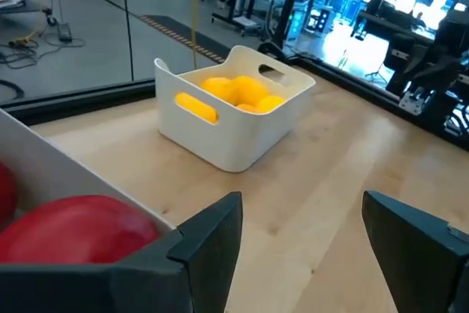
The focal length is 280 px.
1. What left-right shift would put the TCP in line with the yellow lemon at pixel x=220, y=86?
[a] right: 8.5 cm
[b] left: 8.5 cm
b
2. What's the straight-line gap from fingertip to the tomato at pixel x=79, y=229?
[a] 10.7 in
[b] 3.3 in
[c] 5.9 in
b
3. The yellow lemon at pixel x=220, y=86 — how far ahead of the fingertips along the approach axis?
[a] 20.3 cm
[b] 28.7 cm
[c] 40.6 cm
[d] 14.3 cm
b
